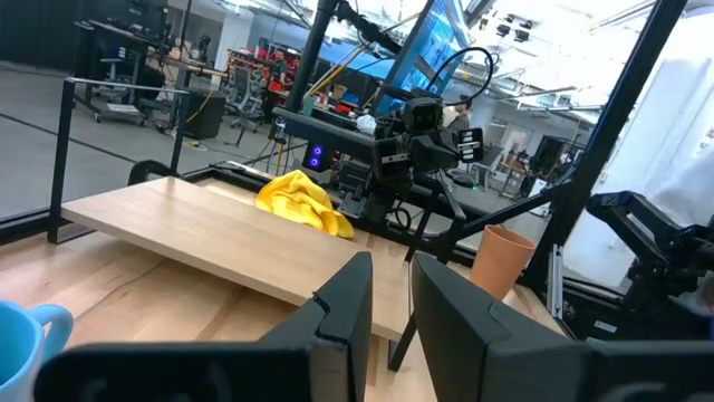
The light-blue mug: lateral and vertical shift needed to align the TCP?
Roughly 19.0 cm to the left and 8.3 cm down.
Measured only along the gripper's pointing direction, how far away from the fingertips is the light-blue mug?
5.9 cm.
